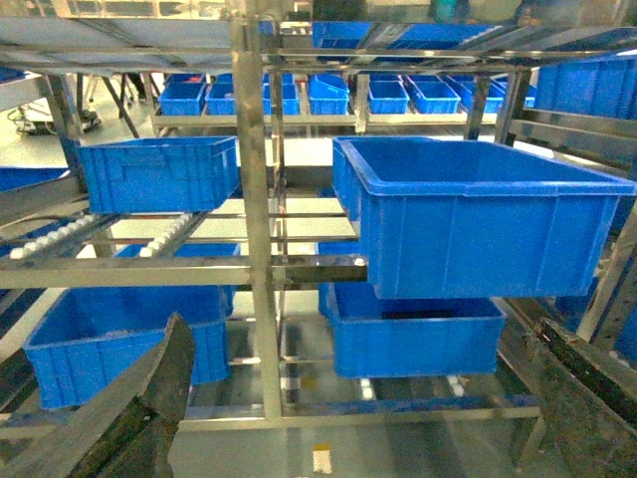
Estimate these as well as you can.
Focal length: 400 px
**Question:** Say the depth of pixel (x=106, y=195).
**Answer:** 96.9 centimetres

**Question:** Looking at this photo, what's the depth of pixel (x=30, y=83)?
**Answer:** 109.1 centimetres

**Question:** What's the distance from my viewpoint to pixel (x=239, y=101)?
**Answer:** 57.8 centimetres

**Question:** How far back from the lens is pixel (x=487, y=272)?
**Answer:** 57.1 centimetres

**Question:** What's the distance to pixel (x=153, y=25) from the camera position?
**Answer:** 59.3 centimetres

